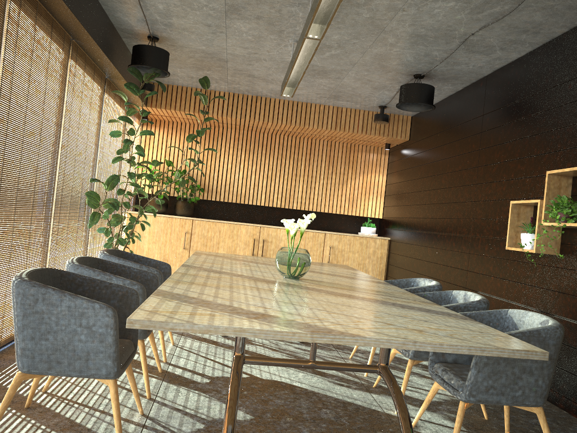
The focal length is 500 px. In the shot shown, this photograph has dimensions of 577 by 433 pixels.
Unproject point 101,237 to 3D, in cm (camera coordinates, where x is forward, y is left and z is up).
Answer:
(736, 276, -31)

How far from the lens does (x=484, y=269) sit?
19.4ft

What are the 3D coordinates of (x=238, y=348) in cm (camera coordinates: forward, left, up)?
(275, 28, -72)

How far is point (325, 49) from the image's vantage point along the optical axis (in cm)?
605

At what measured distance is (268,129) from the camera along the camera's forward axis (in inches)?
371

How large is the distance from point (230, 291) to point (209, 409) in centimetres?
109

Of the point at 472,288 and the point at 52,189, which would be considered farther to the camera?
the point at 472,288

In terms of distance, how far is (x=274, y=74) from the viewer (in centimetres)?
727

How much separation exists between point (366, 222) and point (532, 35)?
208 inches

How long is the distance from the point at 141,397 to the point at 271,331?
204cm

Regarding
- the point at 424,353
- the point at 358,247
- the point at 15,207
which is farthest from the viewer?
the point at 358,247

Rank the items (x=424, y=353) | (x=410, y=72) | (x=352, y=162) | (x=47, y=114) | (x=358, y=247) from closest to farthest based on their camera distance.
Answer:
(x=424, y=353), (x=47, y=114), (x=410, y=72), (x=358, y=247), (x=352, y=162)

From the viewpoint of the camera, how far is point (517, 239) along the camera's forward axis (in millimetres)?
5049

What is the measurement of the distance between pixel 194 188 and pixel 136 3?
14.5 ft

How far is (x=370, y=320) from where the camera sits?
252 centimetres

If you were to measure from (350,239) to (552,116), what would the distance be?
194 inches

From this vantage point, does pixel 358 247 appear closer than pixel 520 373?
No

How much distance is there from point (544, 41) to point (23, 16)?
4.92m

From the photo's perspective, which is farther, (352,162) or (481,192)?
(352,162)

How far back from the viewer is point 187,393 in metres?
3.81

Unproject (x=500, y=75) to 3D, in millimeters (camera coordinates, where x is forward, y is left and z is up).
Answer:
(6017, -2548, 1693)

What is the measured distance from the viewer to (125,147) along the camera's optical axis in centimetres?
698

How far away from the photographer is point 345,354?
5.47 metres
